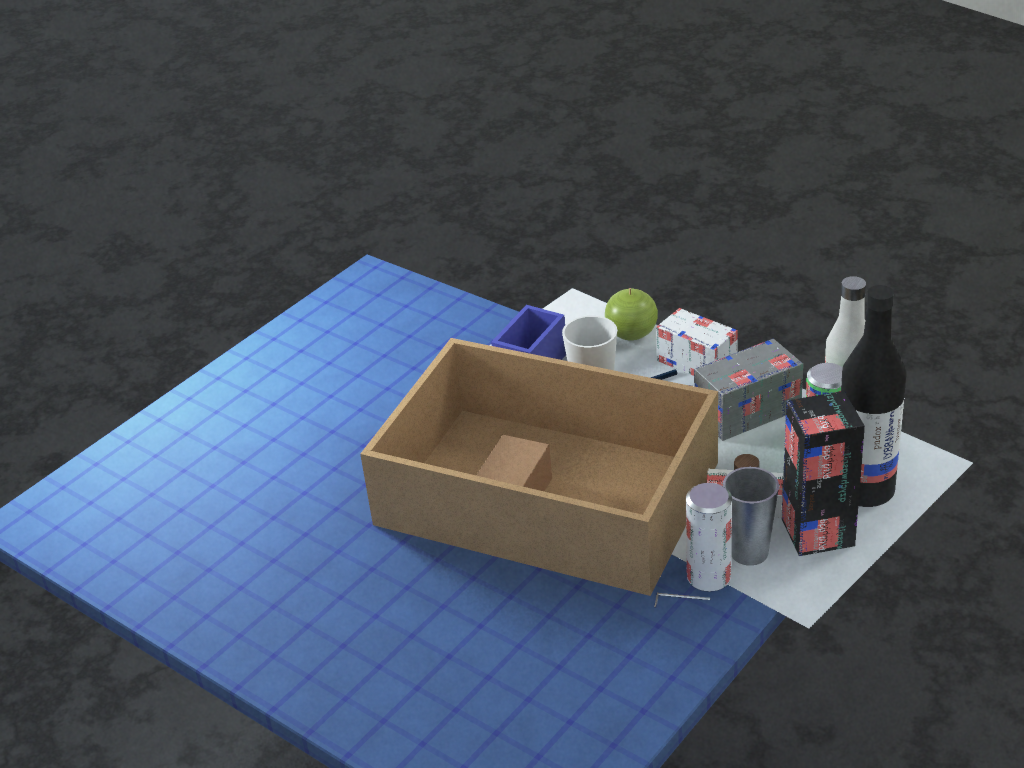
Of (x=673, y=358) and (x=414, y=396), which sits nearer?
(x=414, y=396)

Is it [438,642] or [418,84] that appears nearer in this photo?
[438,642]

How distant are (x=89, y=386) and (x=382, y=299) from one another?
1225mm

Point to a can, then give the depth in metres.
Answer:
(708, 536), 1.780 metres

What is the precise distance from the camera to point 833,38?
4472 millimetres

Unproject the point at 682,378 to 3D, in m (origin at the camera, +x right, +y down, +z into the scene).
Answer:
(0.242, -0.008, 2.178)

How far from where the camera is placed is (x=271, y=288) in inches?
143.10

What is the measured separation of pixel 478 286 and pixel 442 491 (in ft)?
5.658

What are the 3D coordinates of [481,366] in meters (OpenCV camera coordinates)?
(-0.042, -0.024, 2.087)

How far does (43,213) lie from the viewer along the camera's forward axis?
4.007m

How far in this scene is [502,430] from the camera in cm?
211.1

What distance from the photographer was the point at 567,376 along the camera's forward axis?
2.032m

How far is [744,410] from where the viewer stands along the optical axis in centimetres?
204.8

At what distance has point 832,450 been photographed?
1781mm

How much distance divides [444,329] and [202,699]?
811 mm

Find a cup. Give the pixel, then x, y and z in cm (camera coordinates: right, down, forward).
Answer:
[751, 513], at (28.2, 15.3, 180.7)

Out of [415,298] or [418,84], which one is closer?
[415,298]

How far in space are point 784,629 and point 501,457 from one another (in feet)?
2.927

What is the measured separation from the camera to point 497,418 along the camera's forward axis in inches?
83.97
